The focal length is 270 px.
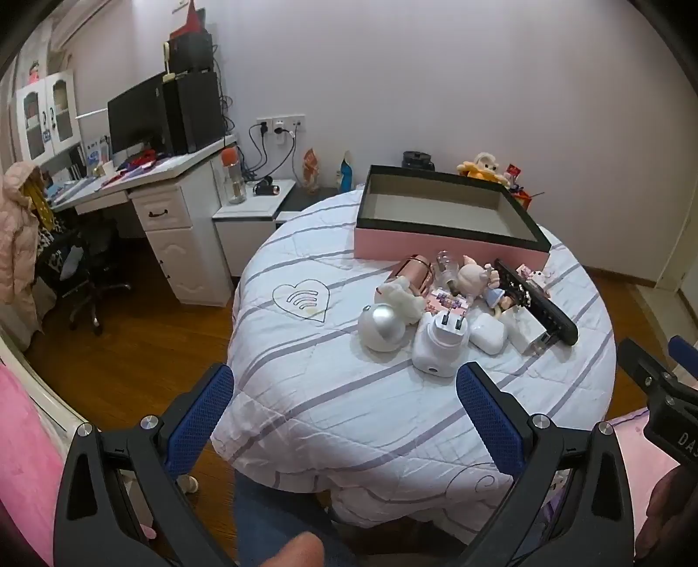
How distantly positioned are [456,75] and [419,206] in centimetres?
98.4

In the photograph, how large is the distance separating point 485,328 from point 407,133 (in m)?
1.165

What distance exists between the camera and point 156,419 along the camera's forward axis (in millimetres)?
63

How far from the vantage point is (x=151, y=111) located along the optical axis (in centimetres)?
92.2

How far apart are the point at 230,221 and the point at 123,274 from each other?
1194 millimetres

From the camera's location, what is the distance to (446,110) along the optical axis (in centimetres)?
99.5

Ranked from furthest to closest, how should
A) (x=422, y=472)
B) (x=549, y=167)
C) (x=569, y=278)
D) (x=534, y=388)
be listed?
(x=549, y=167) → (x=569, y=278) → (x=534, y=388) → (x=422, y=472)

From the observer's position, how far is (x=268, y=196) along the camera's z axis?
3.848ft

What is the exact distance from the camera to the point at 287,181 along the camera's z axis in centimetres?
130.9

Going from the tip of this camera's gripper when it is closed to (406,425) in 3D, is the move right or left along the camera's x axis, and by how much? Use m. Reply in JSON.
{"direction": "right", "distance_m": 0.052}

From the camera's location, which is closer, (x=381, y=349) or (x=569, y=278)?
(x=381, y=349)

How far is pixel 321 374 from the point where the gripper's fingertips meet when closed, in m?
0.113

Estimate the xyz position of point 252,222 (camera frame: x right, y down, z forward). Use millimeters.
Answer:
(-382, -273, 1081)

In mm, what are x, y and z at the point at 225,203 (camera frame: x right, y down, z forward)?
(-551, -393, 1138)

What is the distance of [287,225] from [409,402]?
335 millimetres

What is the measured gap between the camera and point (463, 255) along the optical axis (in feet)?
1.080

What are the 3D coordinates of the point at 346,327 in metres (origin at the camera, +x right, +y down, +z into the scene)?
(0.004, 0.042, 0.271)

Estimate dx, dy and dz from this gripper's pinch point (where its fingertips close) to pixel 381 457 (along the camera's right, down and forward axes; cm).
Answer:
(3.1, 9.9, 4.9)

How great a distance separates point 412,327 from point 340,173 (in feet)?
3.443

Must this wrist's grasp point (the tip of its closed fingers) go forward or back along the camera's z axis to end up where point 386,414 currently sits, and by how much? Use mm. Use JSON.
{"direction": "forward", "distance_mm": 73}

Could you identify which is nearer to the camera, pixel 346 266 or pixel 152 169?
pixel 346 266

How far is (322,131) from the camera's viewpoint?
3.760 feet

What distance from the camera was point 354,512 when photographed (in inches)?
9.02

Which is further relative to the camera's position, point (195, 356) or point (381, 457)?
point (195, 356)

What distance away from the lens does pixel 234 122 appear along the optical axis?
112.5cm

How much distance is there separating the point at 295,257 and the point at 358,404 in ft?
0.715

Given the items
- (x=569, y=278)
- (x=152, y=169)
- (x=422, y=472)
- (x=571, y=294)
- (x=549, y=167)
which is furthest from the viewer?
(x=549, y=167)
